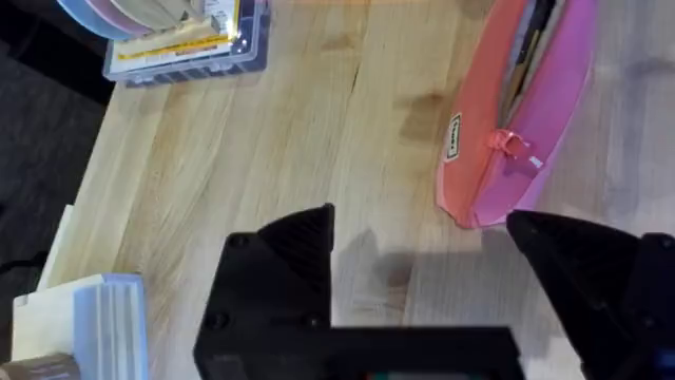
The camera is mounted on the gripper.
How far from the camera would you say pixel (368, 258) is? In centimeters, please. 34.7 cm
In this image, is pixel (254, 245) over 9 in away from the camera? no
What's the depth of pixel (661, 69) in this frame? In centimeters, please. 31.7 cm
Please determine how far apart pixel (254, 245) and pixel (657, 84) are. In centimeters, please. 36.0 cm
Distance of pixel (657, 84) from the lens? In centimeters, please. 31.5 cm
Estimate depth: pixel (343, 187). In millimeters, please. 371 mm
